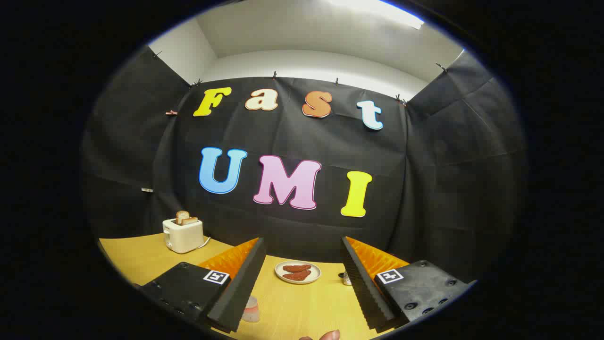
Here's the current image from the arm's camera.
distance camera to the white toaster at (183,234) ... 46 centimeters
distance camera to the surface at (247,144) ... 86 centimeters
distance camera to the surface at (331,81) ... 105 centimeters
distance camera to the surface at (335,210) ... 81 centimeters
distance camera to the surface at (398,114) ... 97 centimeters
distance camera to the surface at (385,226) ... 81 centimeters
